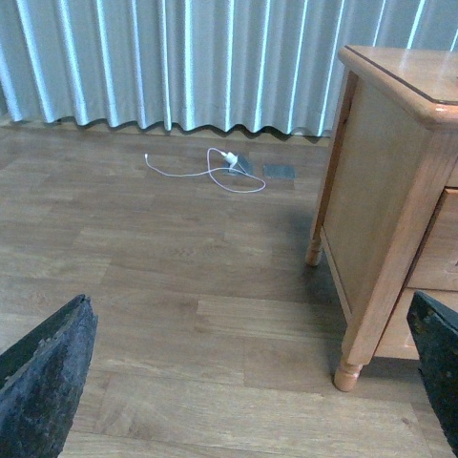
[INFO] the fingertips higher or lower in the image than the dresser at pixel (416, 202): Lower.
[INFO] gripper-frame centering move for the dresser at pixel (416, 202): Right 23.4 centimetres and down 12.0 centimetres.
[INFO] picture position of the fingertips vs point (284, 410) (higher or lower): Higher.
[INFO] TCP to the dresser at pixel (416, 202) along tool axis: 32.5 centimetres.
